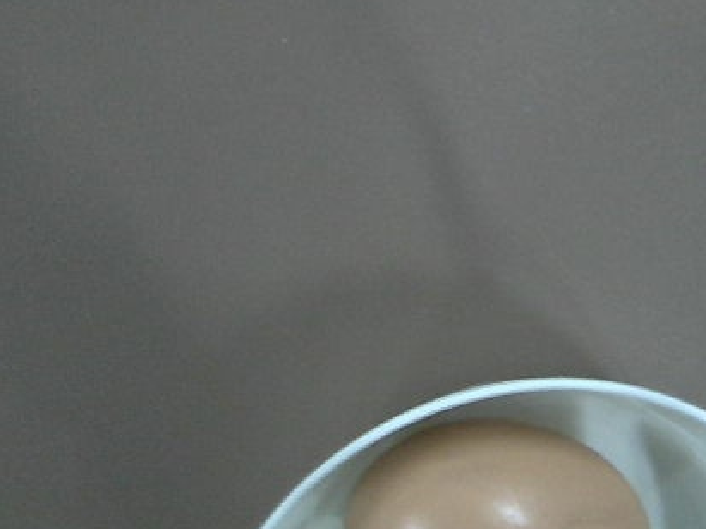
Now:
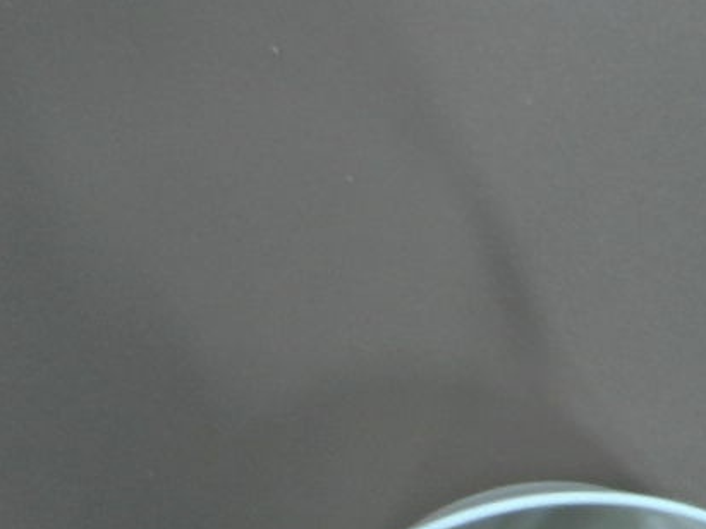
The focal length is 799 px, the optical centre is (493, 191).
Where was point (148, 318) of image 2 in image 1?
[39, 148]
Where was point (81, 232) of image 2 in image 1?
out of view
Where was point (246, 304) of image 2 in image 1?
[139, 137]
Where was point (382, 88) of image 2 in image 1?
out of view
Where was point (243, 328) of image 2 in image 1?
[136, 161]
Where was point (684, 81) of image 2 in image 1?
out of view
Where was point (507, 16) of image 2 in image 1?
out of view
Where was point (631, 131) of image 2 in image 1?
out of view
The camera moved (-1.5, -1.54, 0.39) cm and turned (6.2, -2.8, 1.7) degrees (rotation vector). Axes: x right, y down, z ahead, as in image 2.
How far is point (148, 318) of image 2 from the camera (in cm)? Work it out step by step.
Match in image 1: (39, 148)
Lens distortion: small
With the camera's turn undone = (39, 148) rotated by (-6.2, 2.8, -1.7) degrees = (89, 247)
Shift in y = 247 - 318 = -71 px
Pixels from centre = 247 - 191 = 56 px
Depth = (focal length · move down - pixels from centre · move ahead) / shift = (799 · (-1.54) - 56 · 0.39) / (-71) = (-1230.46 - 21.84) / (-71) = -1252.3 / (-71) = 17.6 cm
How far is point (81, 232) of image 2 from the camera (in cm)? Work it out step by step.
Match in image 1: out of view, so can't triangulate
Depth by eye ≈ 17.7 cm
